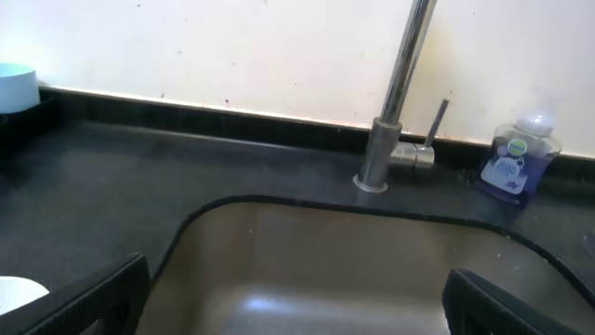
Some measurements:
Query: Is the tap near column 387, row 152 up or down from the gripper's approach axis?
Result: down
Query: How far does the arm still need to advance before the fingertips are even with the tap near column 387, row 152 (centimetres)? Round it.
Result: 27 cm
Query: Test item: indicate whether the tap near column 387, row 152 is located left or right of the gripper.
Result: right
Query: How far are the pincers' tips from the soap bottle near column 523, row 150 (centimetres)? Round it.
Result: 43 cm
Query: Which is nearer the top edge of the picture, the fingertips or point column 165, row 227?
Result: point column 165, row 227
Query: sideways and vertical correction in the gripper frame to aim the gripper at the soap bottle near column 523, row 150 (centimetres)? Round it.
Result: 29 cm to the right, 9 cm down
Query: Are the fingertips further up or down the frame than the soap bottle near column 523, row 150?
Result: down
